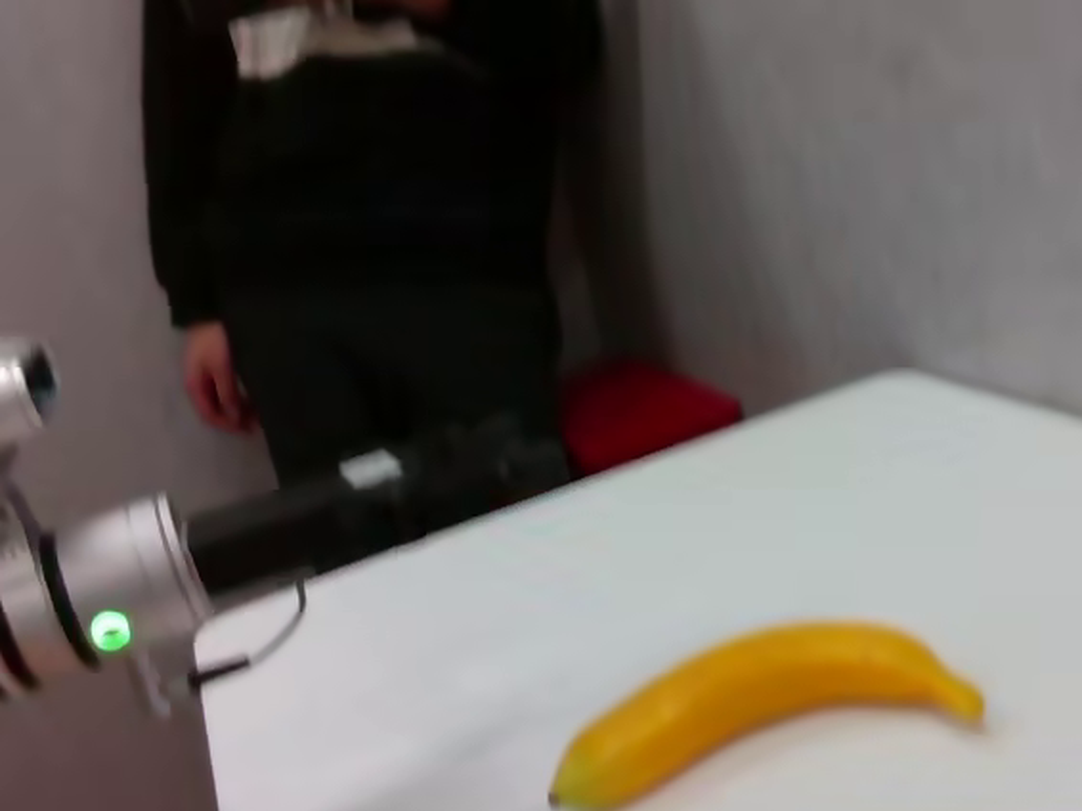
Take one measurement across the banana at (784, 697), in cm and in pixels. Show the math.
Actual size: about 16.7 cm
Endpoints: (568, 748), (939, 661)
Size in pixels = sqrt((939 - 568)^2 + (748 - 661)^2) = 381 px
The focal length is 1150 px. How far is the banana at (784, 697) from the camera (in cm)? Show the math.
Distance from the camera = focal length * actual size / size in pixels = 1150 * 16.7 / 381 = 50.4 cm
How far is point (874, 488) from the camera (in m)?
0.75
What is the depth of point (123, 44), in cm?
134.1
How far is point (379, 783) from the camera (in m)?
0.56
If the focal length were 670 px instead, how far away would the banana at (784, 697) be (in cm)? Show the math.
Distance from the camera = focal length * actual size / size in pixels = 670 * 16.7 / 381 = 29.4 cm
